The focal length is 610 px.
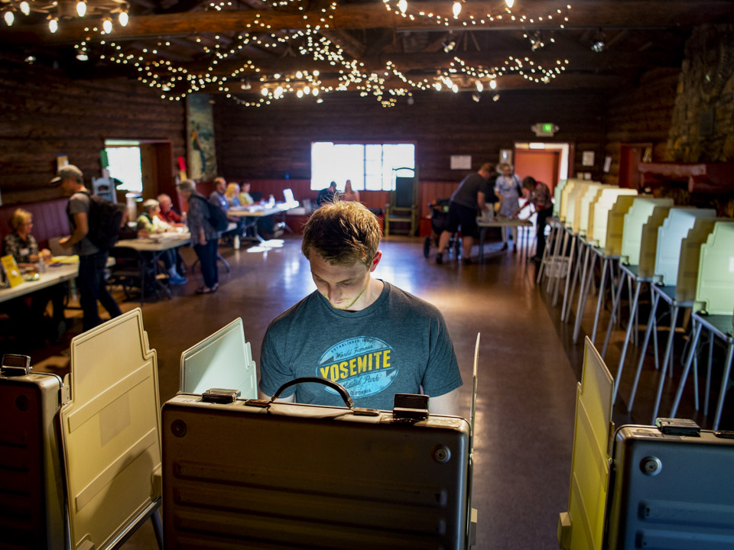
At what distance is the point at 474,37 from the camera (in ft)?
35.3

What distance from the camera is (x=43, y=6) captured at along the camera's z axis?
4.40 metres

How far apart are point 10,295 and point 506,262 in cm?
739

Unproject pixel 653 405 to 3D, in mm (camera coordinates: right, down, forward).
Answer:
(2014, 917, 4281)

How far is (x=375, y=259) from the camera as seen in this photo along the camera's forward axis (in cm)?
178

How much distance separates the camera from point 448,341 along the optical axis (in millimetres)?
1827

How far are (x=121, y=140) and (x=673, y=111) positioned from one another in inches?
351

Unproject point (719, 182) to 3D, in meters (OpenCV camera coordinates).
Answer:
(3.19, -0.83, 5.50)

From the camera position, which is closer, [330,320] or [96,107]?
[330,320]

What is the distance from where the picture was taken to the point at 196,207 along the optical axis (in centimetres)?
742

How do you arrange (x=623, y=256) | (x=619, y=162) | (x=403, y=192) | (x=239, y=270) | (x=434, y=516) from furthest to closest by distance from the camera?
(x=403, y=192), (x=619, y=162), (x=239, y=270), (x=623, y=256), (x=434, y=516)

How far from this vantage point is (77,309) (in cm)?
630

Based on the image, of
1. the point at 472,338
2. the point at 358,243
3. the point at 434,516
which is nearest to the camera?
the point at 434,516

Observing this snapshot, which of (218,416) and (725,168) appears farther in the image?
(725,168)

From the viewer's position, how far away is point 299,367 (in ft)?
5.77

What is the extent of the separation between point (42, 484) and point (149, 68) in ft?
31.2

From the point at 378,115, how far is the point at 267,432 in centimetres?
1353

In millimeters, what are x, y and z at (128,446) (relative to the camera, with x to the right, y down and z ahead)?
(-797, 572, 2036)

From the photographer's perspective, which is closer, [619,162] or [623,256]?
[623,256]

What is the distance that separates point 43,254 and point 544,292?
585cm

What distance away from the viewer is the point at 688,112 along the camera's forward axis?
722cm

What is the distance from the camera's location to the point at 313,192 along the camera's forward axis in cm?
1453

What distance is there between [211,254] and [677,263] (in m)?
5.48
